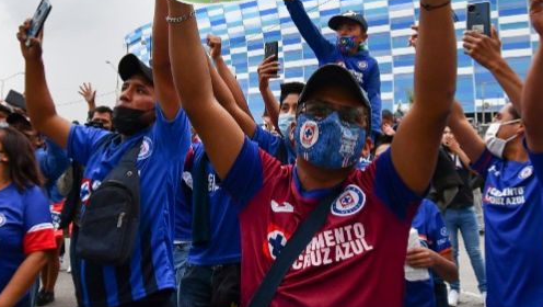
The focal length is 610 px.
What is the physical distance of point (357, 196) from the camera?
193cm

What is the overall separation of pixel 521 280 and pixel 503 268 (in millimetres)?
151

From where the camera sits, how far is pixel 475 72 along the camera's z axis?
2333cm

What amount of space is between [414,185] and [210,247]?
91.9 inches

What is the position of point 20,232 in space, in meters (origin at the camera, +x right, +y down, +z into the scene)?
(-1.32, 0.42, 3.20)

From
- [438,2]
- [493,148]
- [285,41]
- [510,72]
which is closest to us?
[438,2]

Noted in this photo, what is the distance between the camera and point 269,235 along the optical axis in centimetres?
197

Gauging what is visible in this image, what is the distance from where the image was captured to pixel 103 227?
103 inches

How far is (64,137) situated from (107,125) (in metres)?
2.95

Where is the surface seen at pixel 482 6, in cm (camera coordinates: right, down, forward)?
(90, -63, 264)

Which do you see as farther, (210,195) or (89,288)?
(210,195)

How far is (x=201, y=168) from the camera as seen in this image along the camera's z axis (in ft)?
12.9

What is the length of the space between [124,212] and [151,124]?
528 mm

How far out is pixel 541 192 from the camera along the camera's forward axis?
2.71m

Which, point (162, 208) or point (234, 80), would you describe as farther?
point (234, 80)

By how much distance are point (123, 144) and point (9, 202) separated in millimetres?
764

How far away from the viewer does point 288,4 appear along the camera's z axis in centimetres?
396

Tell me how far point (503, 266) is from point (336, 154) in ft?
4.95

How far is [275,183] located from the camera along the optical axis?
6.79 feet

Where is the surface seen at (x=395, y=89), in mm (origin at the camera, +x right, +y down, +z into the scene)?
(4970, -2597, 24855)

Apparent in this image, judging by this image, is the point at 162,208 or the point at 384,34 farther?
the point at 384,34

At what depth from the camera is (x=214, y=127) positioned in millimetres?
2027

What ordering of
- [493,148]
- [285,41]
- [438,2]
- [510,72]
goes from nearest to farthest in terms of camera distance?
[438,2]
[510,72]
[493,148]
[285,41]
